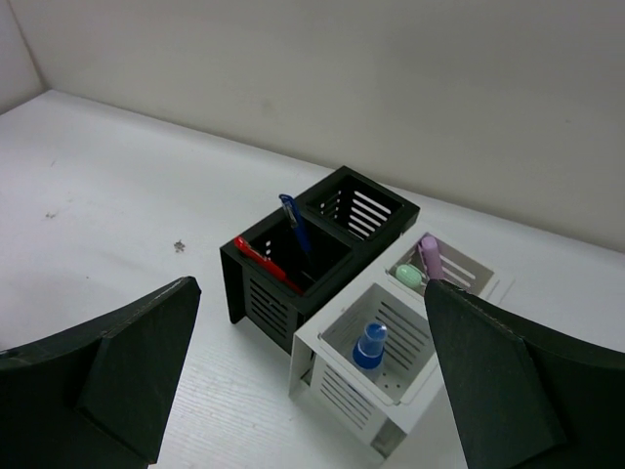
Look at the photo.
Prompt: Find the real distance, not the image one, between the spot at 87,47 and the spot at 435,135.
Response: About 24.4 in.

Prompt: Range to the spot at 355,125?
Response: About 23.4 in.

Prompt: Could you check if the spot at 318,398 is closer to the camera than 31 in?
Response: Yep.

Prompt: Checking: how far is the spot at 87,47 from my camera right now?
Response: About 26.7 in.

Prompt: Depth of the spot at 551,217 from the viewer?
Response: About 22.8 in.

Prompt: Is the spot at 435,135 further back in the scene than the spot at 66,18?
Response: Nope.

Prompt: need distance the spot at 66,18 to the spot at 318,398
Response: About 28.9 in.

Prompt: Camera-to-spot at 356,155 range?
Response: About 24.9 in.

